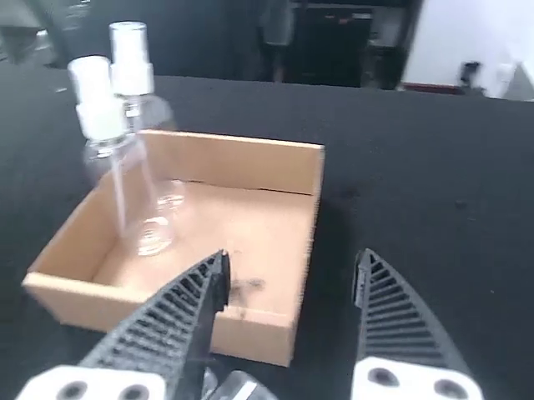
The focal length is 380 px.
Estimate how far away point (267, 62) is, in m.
0.855
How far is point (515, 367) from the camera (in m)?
0.211
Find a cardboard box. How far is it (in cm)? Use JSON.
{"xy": [251, 203], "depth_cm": 30.1}
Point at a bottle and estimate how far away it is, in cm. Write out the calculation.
Location: (115, 160)
Opposite edges: (83, 57), (147, 254)
Span in pixels = √((147 − 83)² + (254 − 57)²) = 207 px
Actual span ≈ 13.7 cm
Distance from the camera = focal length × actual span ÷ span in pixels = 380 × 13.7 ÷ 207 = 25.1 cm
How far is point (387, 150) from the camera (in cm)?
33.7
